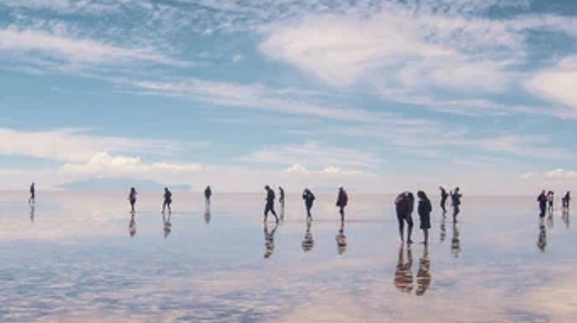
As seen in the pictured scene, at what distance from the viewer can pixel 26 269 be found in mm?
20284

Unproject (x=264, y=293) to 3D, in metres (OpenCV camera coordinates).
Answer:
(-0.54, 3.02, 16.42)

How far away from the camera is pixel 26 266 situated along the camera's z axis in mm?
21107

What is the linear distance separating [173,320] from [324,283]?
612cm

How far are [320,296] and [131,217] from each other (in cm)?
4278

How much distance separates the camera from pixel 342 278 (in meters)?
19.3

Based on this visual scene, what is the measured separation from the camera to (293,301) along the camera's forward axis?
1525 centimetres

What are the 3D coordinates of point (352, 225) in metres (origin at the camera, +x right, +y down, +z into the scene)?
(4.24, 4.30, 48.37)

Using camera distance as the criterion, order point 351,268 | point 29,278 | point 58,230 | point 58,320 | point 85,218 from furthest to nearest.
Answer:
point 85,218 → point 58,230 → point 351,268 → point 29,278 → point 58,320

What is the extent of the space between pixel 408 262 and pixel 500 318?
9.85m

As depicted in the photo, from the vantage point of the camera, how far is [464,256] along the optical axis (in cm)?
2602

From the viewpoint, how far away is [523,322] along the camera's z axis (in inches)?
523

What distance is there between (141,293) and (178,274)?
140 inches

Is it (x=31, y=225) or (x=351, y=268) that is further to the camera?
(x=31, y=225)

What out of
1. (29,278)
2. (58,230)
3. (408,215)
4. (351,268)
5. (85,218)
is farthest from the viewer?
(85,218)

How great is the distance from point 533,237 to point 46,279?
87.5 feet

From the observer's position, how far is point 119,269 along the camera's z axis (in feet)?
67.6

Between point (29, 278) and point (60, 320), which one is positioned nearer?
point (60, 320)

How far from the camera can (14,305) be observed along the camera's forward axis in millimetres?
14287

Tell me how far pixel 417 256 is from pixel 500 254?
3440 millimetres

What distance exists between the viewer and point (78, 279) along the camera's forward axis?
59.9 ft

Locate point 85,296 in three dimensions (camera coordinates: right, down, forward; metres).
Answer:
(-4.46, 2.97, 15.49)

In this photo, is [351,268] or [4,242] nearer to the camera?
[351,268]
